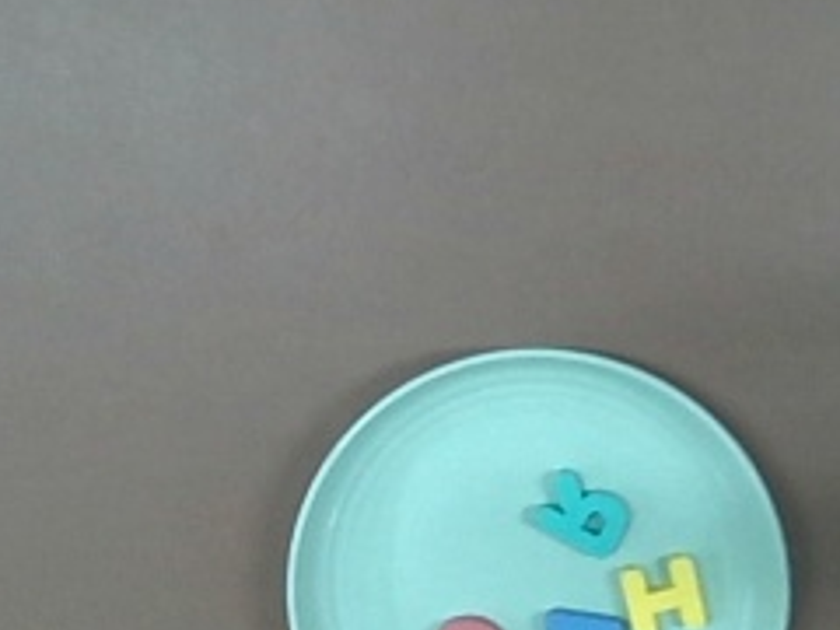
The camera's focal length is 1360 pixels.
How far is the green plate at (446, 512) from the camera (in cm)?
54.3
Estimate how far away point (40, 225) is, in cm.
55.4
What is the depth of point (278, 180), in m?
0.548
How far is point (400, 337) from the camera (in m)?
0.554
